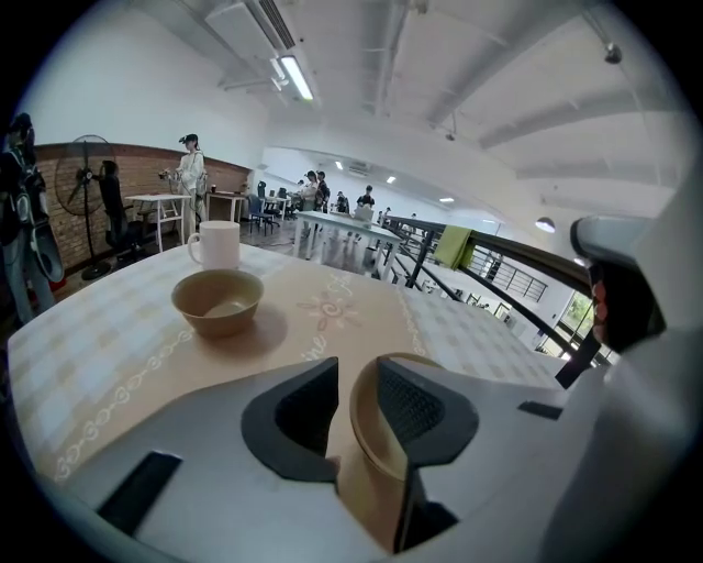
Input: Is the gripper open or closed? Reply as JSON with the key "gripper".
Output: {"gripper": "open"}
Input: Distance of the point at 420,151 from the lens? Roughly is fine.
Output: 3.20 metres
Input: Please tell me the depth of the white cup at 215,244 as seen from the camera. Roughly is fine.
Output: 0.25 metres
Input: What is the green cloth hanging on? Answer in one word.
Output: Railing
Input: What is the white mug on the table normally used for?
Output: It is normally used for drinking hot drinks such as coffee or tea.
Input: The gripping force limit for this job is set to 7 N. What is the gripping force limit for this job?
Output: The gripping force limit for this job is 7 N.
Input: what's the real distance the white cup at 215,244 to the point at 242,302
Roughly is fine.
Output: 0.14 metres
